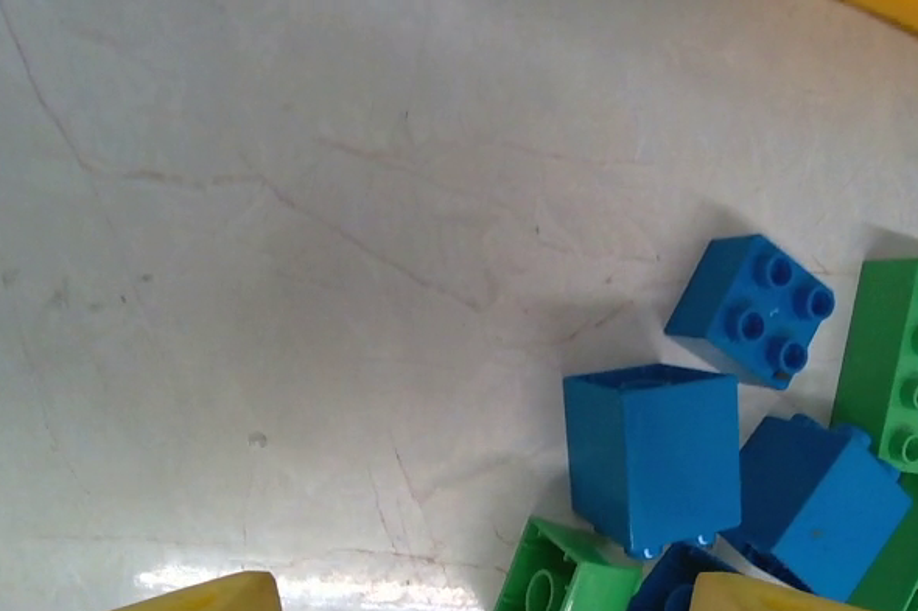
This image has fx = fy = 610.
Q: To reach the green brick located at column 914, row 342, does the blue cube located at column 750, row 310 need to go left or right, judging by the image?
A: right
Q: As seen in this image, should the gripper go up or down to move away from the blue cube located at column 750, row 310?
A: down
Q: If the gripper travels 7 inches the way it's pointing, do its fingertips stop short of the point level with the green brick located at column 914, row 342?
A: no
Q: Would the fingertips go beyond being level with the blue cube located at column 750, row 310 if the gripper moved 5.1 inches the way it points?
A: yes
